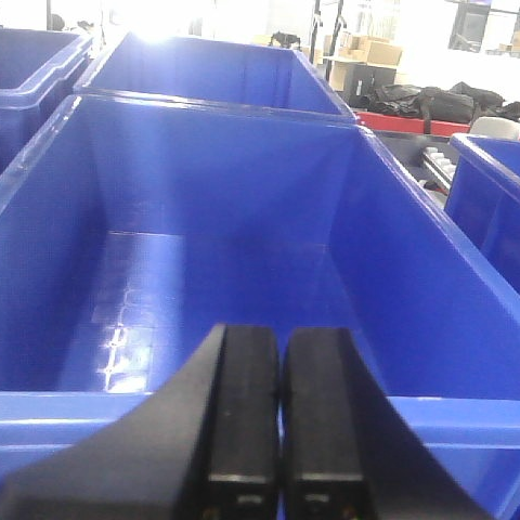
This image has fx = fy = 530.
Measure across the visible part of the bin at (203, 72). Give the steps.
Real size ≈ 33.7 cm
Opposite edges: (95, 61), (327, 86)
Apparent size = √((327 − 95)² + (86 − 61)²) = 233 px
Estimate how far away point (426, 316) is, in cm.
43.2
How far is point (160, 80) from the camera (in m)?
1.027
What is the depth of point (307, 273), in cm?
64.5
